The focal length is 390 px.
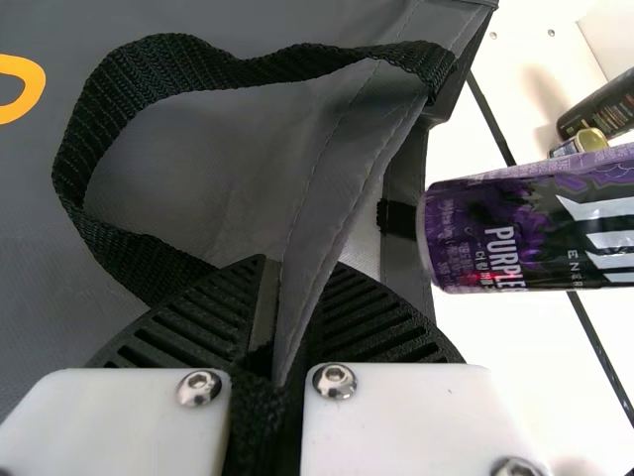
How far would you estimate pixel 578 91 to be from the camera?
58.8 cm

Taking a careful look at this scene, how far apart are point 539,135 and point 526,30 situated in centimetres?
18.8

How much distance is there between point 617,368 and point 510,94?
0.368 metres

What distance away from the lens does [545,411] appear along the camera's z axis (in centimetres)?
39.6

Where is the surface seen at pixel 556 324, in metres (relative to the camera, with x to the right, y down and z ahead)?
(0.271, 0.105, 0.433)

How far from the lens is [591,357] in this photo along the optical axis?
438 millimetres

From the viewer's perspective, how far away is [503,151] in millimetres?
494

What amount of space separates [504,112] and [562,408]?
14.32 inches

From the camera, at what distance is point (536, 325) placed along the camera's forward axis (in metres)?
0.423

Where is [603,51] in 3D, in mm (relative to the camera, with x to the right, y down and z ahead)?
(469, -296, 626)

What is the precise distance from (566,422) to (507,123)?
14.23 inches

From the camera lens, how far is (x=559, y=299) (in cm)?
44.5

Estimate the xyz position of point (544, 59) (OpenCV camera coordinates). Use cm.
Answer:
(34.5, -26.1, 58.1)

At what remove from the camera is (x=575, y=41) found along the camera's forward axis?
24.68 inches

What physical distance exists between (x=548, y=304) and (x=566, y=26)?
486 millimetres

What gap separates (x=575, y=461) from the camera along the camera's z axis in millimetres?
391

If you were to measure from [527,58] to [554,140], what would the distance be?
136 mm

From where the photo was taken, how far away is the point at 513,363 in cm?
39.9
